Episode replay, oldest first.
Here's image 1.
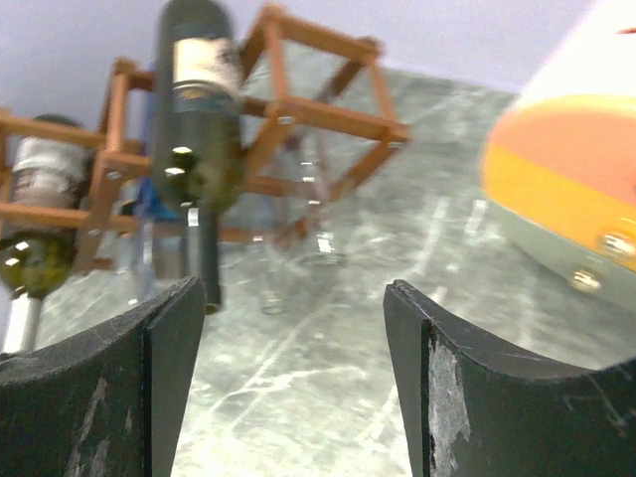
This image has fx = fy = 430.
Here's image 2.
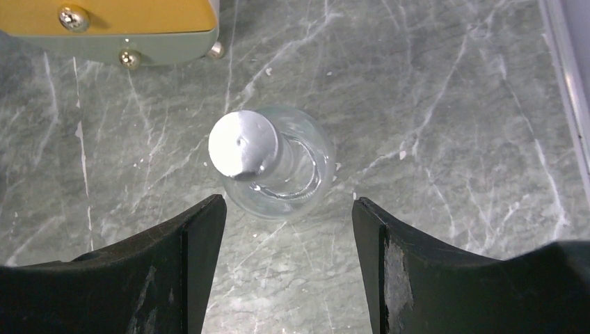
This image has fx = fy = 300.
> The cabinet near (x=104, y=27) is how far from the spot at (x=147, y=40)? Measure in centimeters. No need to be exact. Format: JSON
{"answer_cm": 4}
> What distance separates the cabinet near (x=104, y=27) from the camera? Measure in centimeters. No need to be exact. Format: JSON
{"answer_cm": 28}
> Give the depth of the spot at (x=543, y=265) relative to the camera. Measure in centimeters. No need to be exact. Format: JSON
{"answer_cm": 4}
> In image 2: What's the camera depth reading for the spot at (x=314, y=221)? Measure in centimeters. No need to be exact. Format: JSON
{"answer_cm": 36}
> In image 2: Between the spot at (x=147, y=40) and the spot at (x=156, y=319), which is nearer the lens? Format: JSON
{"answer": "spot at (x=156, y=319)"}
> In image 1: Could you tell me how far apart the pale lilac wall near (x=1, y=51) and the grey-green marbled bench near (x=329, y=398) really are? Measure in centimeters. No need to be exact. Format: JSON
{"answer_cm": 55}
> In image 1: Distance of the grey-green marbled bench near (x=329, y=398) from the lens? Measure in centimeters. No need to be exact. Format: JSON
{"answer_cm": 45}
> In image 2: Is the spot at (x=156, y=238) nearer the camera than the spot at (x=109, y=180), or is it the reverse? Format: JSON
{"answer": "spot at (x=156, y=238)"}
